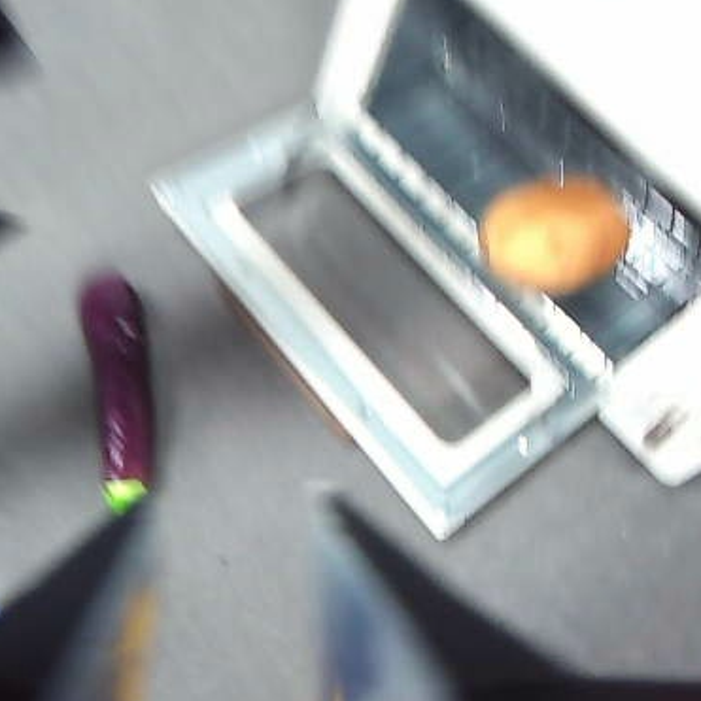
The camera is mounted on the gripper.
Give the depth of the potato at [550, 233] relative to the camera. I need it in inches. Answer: 19.4 in.
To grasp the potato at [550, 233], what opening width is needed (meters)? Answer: 0.082 m.
